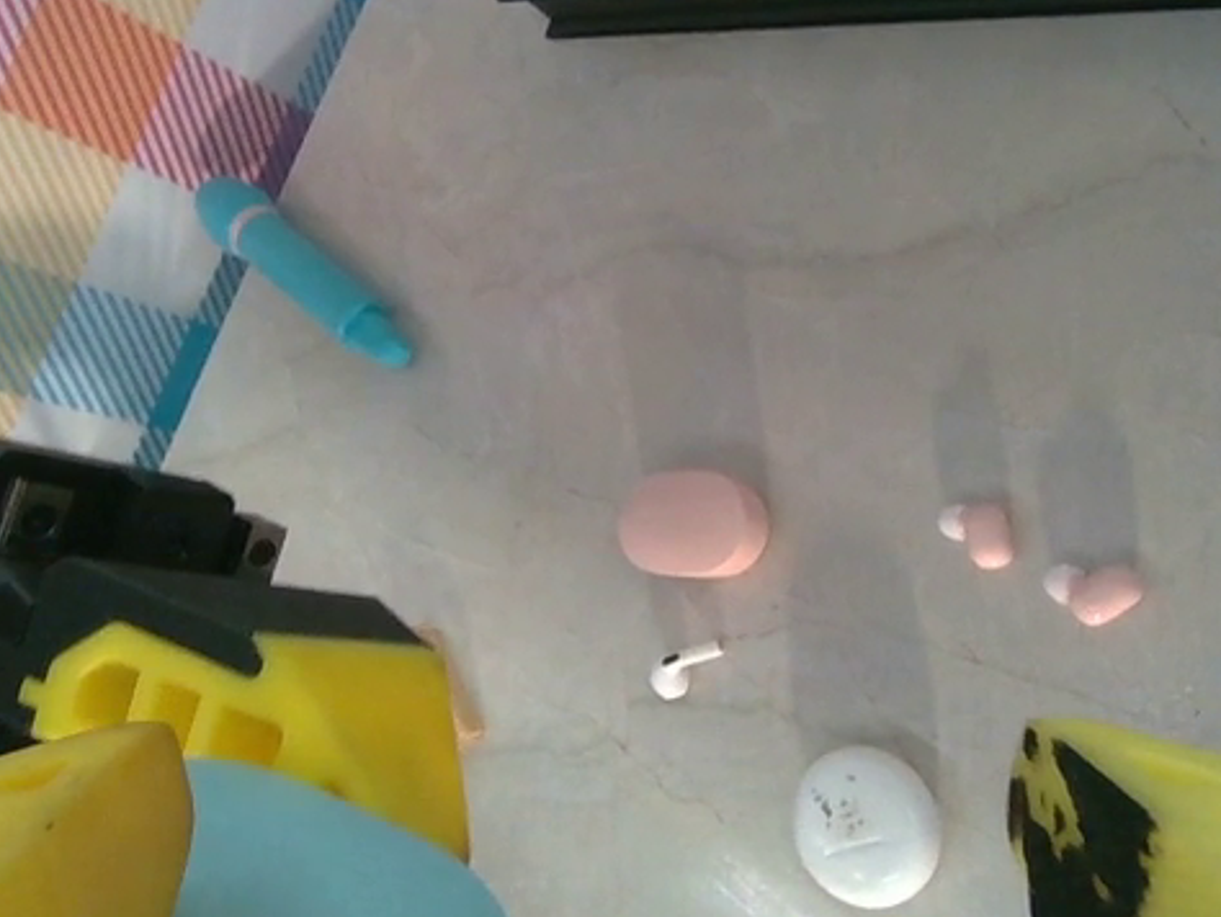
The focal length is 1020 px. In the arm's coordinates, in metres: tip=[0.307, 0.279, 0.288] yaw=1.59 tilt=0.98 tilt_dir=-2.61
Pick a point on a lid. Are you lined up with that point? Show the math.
Lid: pixel (323, 907)
Spot straight below the gripper: (1139, 764)
Error right in the image ≈ -0.026 m
Error up in the image ≈ -0.012 m
Image right, in the arm's axes = (cos(yaw), sin(yaw)) = (cos(1.59), sin(1.59)) = (-0.019, 1.000)
Image up, in the arm's axes = (-sin(yaw), cos(yaw)) = (-1.000, -0.019)
Move = error right × image right + error up × image up = -0.026 × (-0.019, 1.000) + (-0.012) × (-1.000, -0.019) = (0.012, -0.026) m
Target = tip + move = (0.307, 0.279) + (0.012, -0.026) = (0.319, 0.253) m
Distance to move = √(0.012² + (-0.026)²) = 0.029 m
Lined up (within 0.02 m)? 0.029 ≥ 0.02, so no
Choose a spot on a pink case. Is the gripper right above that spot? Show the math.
Pink case: pixel (691, 524)
Spot straight below the gripper: (1139, 764)
Error right in the image ≈ -0.137 m
Error up in the image ≈ 0.089 m
Image right, in the arm's axes = (cos(yaw), sin(yaw)) = (cos(1.59), sin(1.59)) = (-0.019, 1.000)
Image up, in the arm's axes = (-sin(yaw), cos(yaw)) = (-1.000, -0.019)
Move = error right × image right + error up × image up = -0.137 × (-0.019, 1.000) + 0.089 × (-1.000, -0.019) = (-0.086, -0.139) m
Target = tip + move = (0.307, 0.279) + (-0.086, -0.139) = (0.221, 0.140) m
Distance to move = √((-0.086)² + (-0.139)²) = 0.163 m
Lined up (within 0.02 m)? 0.163 ≥ 0.02, so no
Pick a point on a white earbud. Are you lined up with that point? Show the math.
White earbud: pixel (683, 668)
Spot straight below the gripper: (1139, 764)
Error right in the image ≈ -0.155 m
Error up in the image ≈ 0.037 m
Image right, in the arm's axes = (cos(yaw), sin(yaw)) = (cos(1.59), sin(1.59)) = (-0.019, 1.000)
Image up, in the arm's axes = (-sin(yaw), cos(yaw)) = (-1.000, -0.019)
Move = error right × image right + error up × image up = -0.155 × (-0.019, 1.000) + 0.037 × (-1.000, -0.019) = (-0.034, -0.156) m
Target = tip + move = (0.307, 0.279) + (-0.034, -0.156) = (0.273, 0.123) m
Distance to move = √((-0.034)² + (-0.156)²) = 0.160 m
Lined up (within 0.02 m)? 0.160 ≥ 0.02, so no
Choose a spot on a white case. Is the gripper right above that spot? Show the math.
White case: pixel (871, 825)
Spot straight below the gripper: (1139, 764)
Error right in the image ≈ -0.078 m
Error up in the image ≈ -0.017 m
Image right, in the arm's axes = (cos(yaw), sin(yaw)) = (cos(1.59), sin(1.59)) = (-0.019, 1.000)
Image up, in the arm's axes = (-sin(yaw), cos(yaw)) = (-1.000, -0.019)
Move = error right × image right + error up × image up = -0.078 × (-0.019, 1.000) + (-0.017) × (-1.000, -0.019) = (0.018, -0.078) m
Target = tip + move = (0.307, 0.279) + (0.018, -0.078) = (0.325, 0.201) m
Distance to move = √(0.018² + (-0.078)²) = 0.080 m
Lined up (within 0.02 m)? 0.080 ≥ 0.02, so no
